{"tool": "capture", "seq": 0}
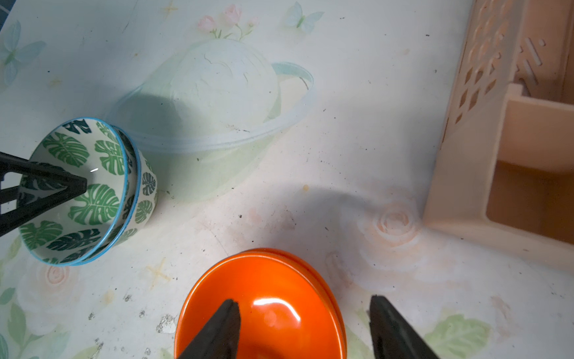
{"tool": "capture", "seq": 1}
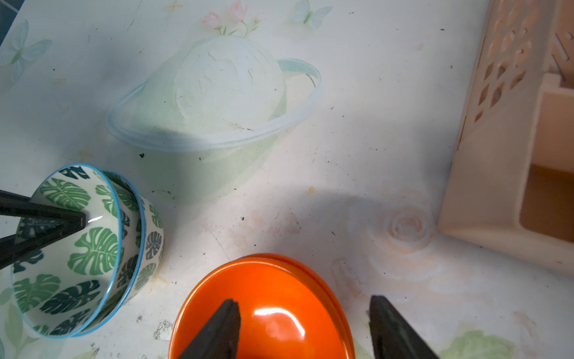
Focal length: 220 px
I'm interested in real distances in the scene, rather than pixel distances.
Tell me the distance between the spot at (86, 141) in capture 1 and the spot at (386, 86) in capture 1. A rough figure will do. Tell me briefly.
They're about 15 inches apart.
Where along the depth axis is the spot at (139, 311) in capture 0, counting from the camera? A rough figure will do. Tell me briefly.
Depth: 9 inches.
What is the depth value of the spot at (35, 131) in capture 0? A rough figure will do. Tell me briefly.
The depth is 13 inches.
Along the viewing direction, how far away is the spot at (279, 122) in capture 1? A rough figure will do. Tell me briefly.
Its depth is about 9 inches.
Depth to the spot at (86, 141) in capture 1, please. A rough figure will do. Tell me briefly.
Roughly 12 inches.
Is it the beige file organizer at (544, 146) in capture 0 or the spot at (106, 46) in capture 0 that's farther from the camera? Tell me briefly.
The spot at (106, 46) in capture 0, I'd say.
